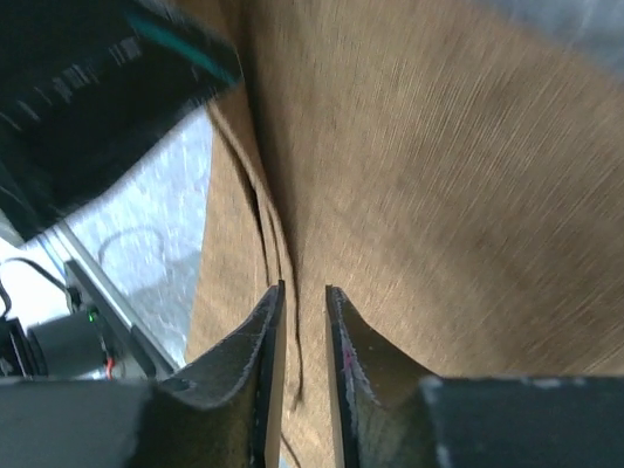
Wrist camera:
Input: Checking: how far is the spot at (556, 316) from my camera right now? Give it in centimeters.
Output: Its depth is about 12cm.
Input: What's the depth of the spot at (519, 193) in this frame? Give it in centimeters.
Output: That's 12cm.
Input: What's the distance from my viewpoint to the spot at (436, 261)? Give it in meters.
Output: It's 0.15m away.
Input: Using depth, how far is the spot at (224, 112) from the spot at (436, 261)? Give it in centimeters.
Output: Just about 10cm.
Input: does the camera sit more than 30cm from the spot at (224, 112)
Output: No.
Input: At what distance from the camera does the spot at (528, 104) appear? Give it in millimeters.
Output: 118mm or so.
